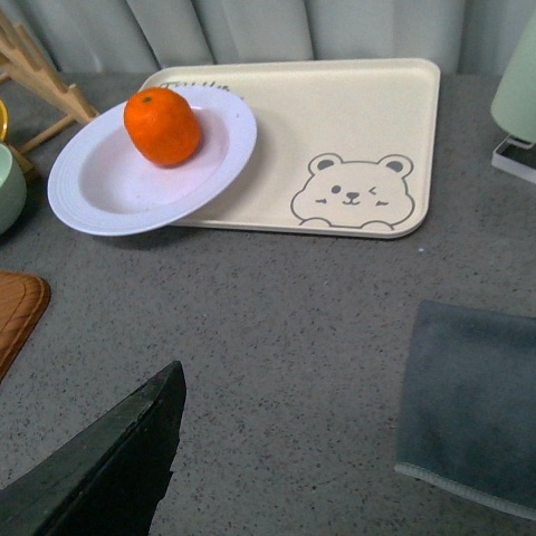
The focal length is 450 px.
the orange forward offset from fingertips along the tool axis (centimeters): 38.0
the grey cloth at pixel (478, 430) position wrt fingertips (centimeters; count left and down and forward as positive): (-9.2, 15.7, 11.8)
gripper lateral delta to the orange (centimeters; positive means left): 16.8
